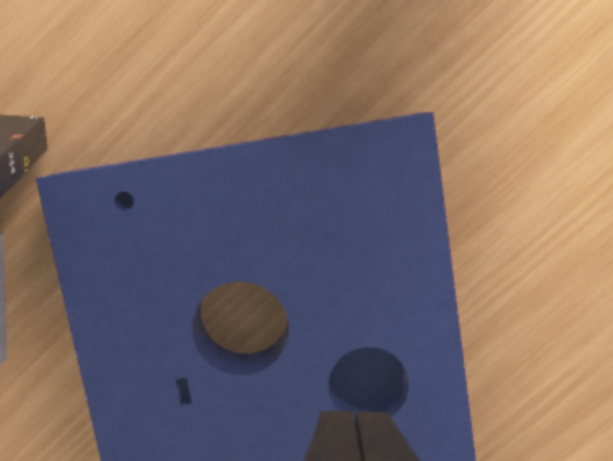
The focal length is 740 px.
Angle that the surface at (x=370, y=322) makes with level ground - 0 deg
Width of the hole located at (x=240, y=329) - 4.4 centimetres
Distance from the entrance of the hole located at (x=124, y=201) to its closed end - 0.9 centimetres
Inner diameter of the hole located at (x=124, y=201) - 0.9 centimetres
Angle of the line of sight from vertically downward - 9 deg
